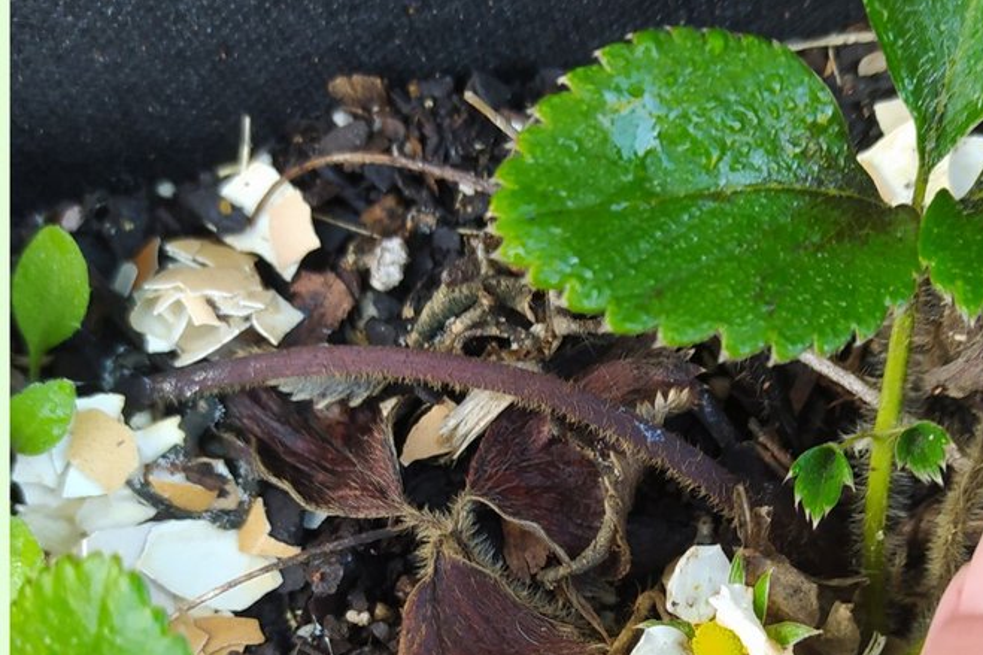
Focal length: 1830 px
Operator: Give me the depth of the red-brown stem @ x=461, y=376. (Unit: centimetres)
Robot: Roughly 20.7 cm.
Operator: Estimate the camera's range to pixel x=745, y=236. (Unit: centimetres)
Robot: About 18.2 cm.
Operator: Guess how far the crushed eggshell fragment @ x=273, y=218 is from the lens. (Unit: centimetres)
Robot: I'd estimate 23.3 cm.
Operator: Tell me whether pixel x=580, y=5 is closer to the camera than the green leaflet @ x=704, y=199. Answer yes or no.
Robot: No
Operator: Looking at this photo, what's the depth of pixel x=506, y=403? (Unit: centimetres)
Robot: Close to 21.2 cm.
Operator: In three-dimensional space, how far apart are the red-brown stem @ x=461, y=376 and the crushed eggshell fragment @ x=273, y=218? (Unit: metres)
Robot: approx 0.043 m
